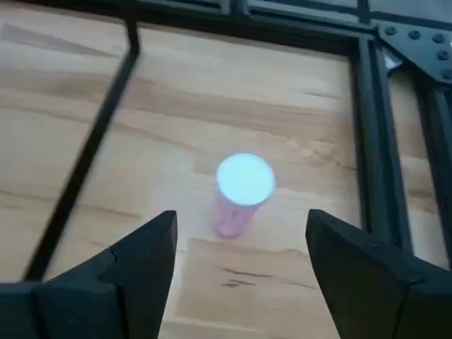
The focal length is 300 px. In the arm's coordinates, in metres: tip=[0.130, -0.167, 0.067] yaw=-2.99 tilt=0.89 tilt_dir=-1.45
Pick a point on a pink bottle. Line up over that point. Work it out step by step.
Pink bottle: pixel (239, 192)
Where the gripper would land: (227, 268)
Gap right in the picture ≈ 0.001 m
Gap up in the picture ≈ 0.020 m
Picture right, in the arm's axes = (cos(yaw), sin(yaw)) = (cos(-2.99), sin(-2.99)) = (-0.989, -0.151)
Picture up, in the arm's axes = (-sin(yaw), cos(yaw)) = (0.151, -0.989)
Move = gap right * picture right + gap up * picture up = 0.001 * (-0.989, -0.151) + 0.020 * (0.151, -0.989) = (0.002, -0.020) m
New position = tip + move = (0.130, -0.167) + (0.002, -0.020) = (0.132, -0.187) m
Length of the move = sqrt(0.002^2 + (-0.020)^2) = 0.02010 m
Already lined up (within 0.02 m)? 0.02010 >= 0.02, so no
